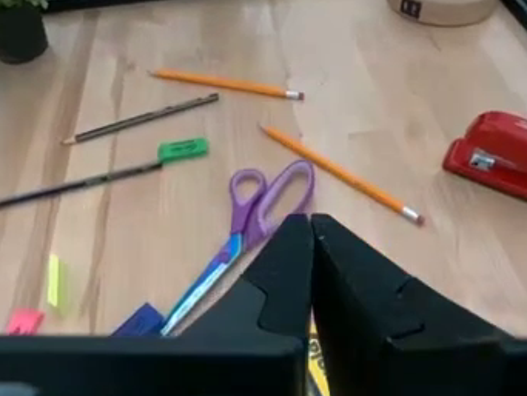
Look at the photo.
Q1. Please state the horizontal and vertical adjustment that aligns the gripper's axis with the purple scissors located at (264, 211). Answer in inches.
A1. Move the gripper 0.3 in to the left and 6.0 in down.

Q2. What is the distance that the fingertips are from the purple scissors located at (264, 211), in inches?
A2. Estimated at 13.1 in.

